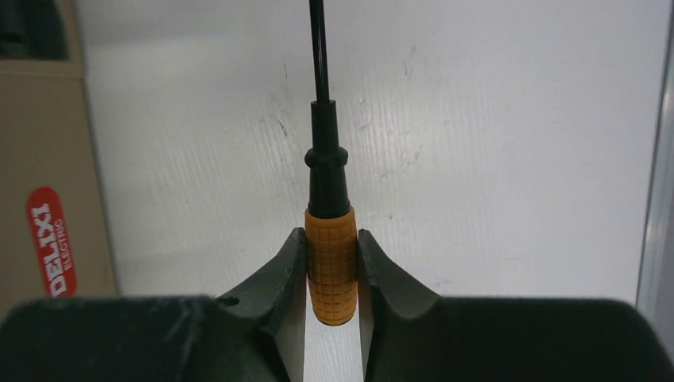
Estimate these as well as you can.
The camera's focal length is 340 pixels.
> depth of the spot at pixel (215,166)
Close to 0.263 metres.
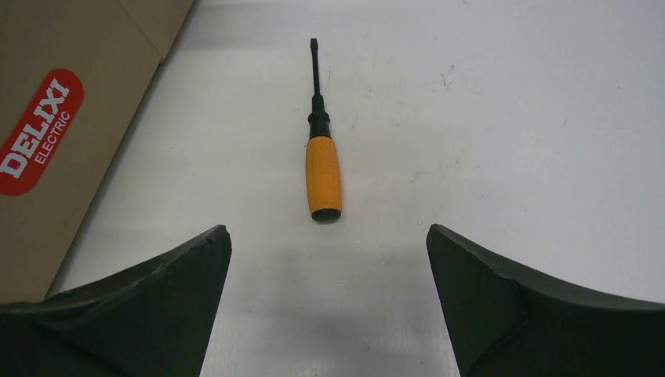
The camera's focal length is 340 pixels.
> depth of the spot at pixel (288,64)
Close to 0.273 metres.
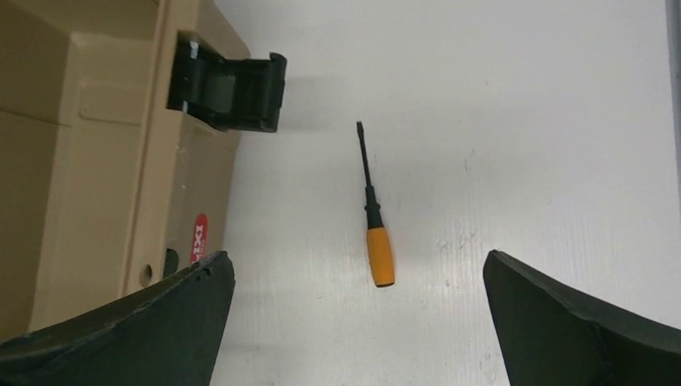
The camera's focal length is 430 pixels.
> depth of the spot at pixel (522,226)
Close to 0.398 metres.
